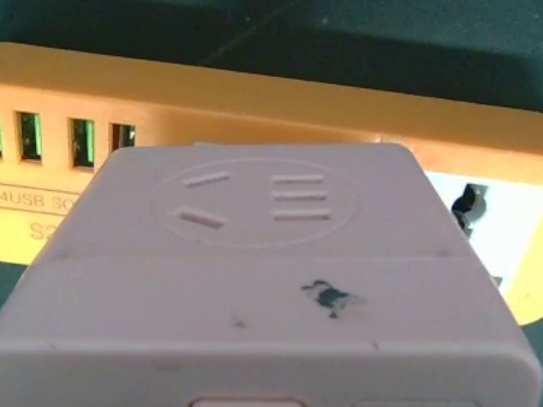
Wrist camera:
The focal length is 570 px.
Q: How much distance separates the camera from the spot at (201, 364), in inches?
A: 2.4in.
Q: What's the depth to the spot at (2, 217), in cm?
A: 13.6cm.
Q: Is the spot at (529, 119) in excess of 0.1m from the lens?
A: Yes.
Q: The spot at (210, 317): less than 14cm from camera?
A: Yes.
